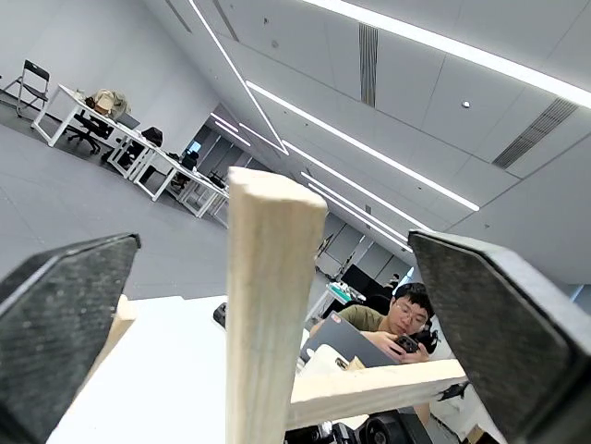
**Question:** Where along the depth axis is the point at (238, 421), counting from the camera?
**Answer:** 0.10 m

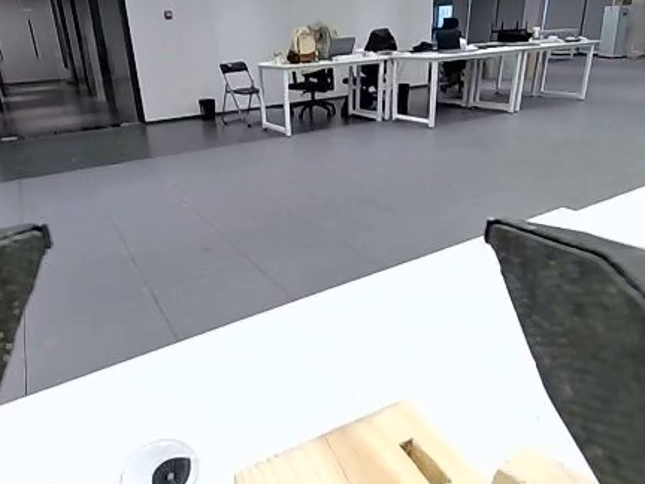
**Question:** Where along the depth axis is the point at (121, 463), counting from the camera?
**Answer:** 0.32 m

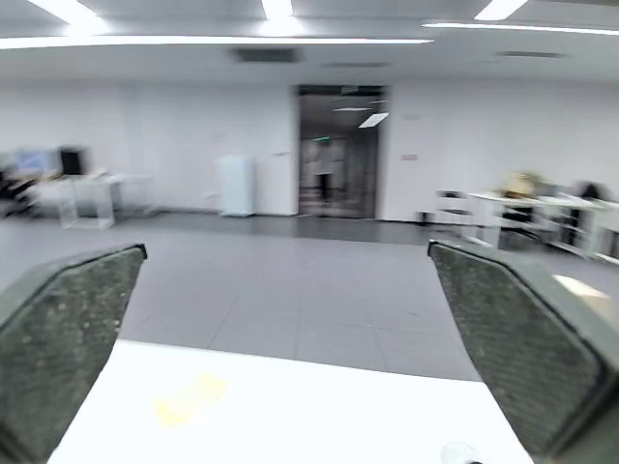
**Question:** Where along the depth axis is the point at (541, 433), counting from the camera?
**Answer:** 0.07 m

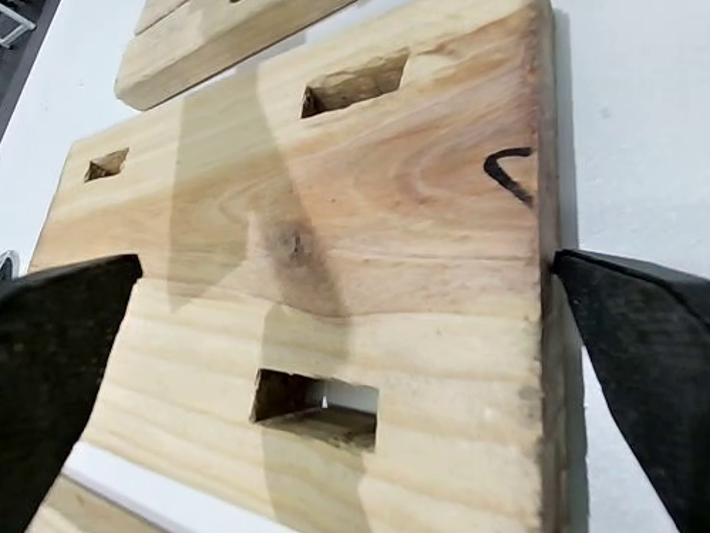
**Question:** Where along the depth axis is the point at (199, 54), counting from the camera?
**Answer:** 0.21 m

